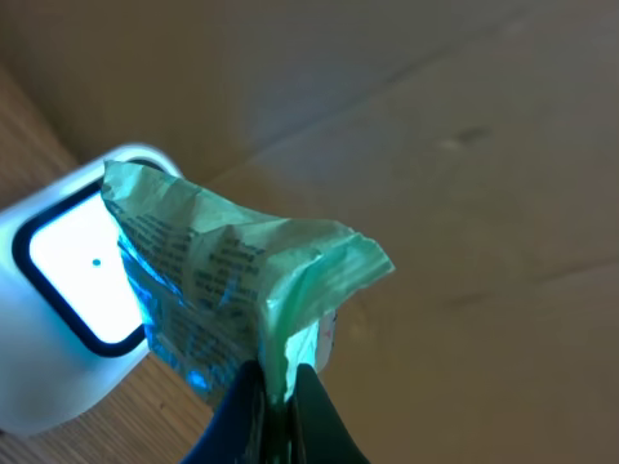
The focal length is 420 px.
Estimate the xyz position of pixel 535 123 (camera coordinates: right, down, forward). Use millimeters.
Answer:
(109, -53, 209)

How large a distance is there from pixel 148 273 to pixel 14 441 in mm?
148

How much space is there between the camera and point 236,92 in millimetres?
239

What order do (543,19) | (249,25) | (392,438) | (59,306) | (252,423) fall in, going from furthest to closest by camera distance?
(392,438)
(249,25)
(543,19)
(59,306)
(252,423)

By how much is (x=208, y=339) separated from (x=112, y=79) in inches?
8.48

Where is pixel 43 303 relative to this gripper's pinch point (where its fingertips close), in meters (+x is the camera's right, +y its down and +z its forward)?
(-0.101, -0.006, 0.066)

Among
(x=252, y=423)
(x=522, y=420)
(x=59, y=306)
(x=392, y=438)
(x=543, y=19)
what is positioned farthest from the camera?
(x=392, y=438)

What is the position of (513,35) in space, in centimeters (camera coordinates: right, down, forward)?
(9.2, -8.9, 19.4)

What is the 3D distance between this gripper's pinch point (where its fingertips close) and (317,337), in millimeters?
14

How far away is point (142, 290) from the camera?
12.4 cm

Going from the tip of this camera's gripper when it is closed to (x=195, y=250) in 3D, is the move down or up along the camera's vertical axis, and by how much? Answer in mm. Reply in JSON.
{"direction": "up", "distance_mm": 30}

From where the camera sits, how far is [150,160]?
210mm

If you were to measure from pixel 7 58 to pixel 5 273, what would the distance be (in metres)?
0.182

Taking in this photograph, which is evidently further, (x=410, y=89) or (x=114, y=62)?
(x=114, y=62)

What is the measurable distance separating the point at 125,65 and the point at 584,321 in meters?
0.314

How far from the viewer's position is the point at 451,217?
0.244 metres

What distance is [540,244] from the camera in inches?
9.39

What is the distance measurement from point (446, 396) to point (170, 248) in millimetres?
271

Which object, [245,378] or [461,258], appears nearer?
[245,378]

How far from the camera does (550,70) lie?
0.197 metres

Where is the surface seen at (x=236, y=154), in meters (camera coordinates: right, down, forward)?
(-0.046, -0.049, 0.258)

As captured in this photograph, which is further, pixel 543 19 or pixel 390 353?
pixel 390 353

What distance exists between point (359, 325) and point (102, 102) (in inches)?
9.06

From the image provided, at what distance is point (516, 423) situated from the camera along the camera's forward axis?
308 mm

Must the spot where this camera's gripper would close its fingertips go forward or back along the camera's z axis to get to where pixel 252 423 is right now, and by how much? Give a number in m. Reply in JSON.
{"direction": "back", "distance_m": 0.027}

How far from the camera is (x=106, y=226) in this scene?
0.188 meters

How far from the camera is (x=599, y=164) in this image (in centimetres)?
21.1
